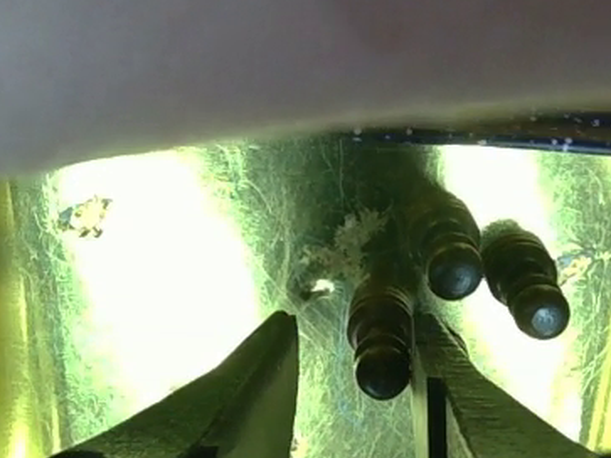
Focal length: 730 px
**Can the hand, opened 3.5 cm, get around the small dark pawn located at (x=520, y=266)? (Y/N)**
Y

